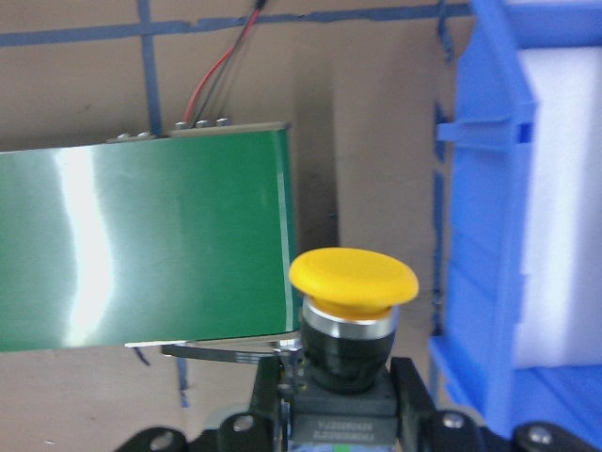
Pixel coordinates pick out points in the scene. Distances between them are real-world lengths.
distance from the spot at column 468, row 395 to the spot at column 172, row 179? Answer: 264mm
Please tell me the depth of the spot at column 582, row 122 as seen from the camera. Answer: 343mm
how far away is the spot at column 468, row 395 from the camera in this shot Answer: 318mm
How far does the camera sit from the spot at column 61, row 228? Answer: 318mm
